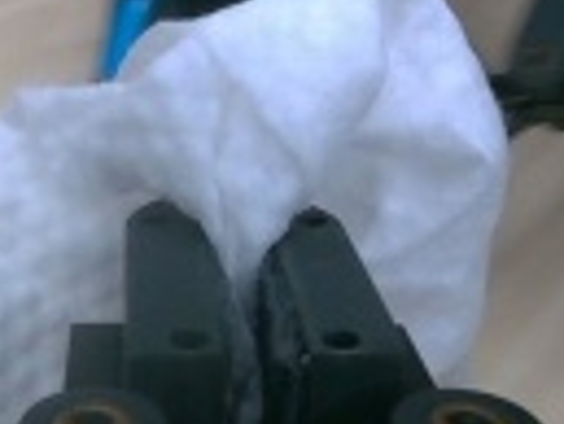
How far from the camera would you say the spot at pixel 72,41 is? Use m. Somewhere near 0.231 m.
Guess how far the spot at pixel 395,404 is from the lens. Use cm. I'd say 6.8 cm.
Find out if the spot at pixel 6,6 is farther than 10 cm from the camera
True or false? true
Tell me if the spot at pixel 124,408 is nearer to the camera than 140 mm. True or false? true
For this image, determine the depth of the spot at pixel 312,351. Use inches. About 2.6 in from the camera.
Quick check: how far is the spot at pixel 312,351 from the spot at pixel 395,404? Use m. The distance is about 0.007 m.
